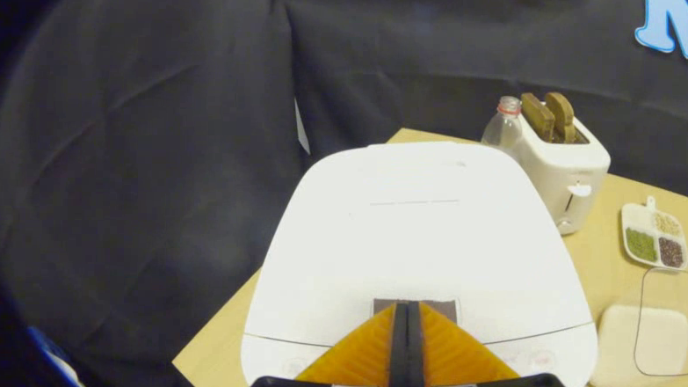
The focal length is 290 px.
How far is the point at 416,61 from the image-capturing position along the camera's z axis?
0.633 metres

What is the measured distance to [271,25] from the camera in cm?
67.8

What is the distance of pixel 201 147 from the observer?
69.3 centimetres

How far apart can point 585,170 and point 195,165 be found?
85.8cm

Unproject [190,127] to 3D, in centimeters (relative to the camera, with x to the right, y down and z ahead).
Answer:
(-41.8, -18.8, 64.5)

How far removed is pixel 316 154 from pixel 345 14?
0.572 m

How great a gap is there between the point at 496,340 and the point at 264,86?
33.47 inches

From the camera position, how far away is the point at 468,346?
93 millimetres

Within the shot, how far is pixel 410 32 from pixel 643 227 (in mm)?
744

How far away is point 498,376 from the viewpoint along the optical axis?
2.73 inches

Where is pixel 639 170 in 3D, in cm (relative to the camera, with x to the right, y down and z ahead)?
(80.8, -7.0, 44.7)

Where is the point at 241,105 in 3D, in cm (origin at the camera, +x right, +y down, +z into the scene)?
(-30.7, -27.8, 73.4)

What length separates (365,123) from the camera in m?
0.859

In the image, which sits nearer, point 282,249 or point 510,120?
point 282,249

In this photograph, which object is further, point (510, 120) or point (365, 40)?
point (365, 40)

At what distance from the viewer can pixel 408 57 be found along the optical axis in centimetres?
63.8

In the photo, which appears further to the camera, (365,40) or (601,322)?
(365,40)

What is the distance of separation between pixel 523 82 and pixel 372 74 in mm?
412

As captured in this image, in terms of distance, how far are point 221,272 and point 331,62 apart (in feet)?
2.720

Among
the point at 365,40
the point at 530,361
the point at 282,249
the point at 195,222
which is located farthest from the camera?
the point at 195,222

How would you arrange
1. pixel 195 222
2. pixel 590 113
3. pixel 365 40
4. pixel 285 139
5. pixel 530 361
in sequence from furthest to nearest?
1. pixel 285 139
2. pixel 195 222
3. pixel 365 40
4. pixel 590 113
5. pixel 530 361

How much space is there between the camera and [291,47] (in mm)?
765

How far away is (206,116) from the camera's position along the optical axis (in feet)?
2.198
